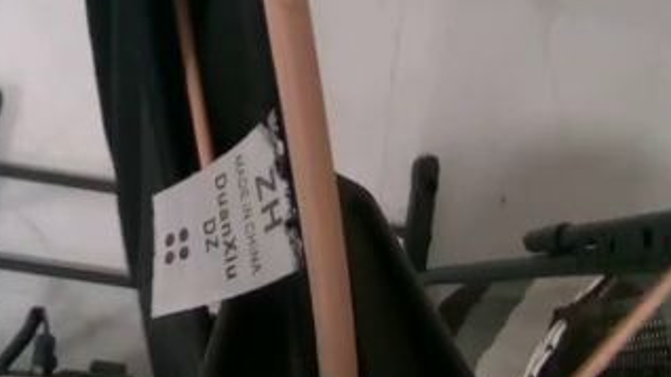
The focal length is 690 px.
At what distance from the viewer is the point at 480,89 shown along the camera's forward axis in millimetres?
1216

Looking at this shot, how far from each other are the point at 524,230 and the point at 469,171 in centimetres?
13.5

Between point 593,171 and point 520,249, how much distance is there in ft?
0.644

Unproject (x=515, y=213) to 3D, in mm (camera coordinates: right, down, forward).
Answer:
(298, 43, 1198)

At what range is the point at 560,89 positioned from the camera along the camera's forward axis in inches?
49.05

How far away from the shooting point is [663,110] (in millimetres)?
1282

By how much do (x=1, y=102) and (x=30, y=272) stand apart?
279 mm

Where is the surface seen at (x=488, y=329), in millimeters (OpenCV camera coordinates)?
(185, 175, 871)

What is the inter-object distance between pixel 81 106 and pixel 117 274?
28.0 cm

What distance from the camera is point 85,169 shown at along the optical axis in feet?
3.457

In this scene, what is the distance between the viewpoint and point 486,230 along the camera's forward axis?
3.876ft

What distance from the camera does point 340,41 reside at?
3.858ft

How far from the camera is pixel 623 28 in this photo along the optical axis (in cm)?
128.4

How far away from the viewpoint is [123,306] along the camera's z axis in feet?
3.391

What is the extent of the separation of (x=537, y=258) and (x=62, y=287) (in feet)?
2.306

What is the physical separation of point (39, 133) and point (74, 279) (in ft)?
0.791

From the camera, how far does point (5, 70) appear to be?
1.046m

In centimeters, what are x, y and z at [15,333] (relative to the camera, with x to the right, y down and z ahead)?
(-49.5, 22.4, 99.4)
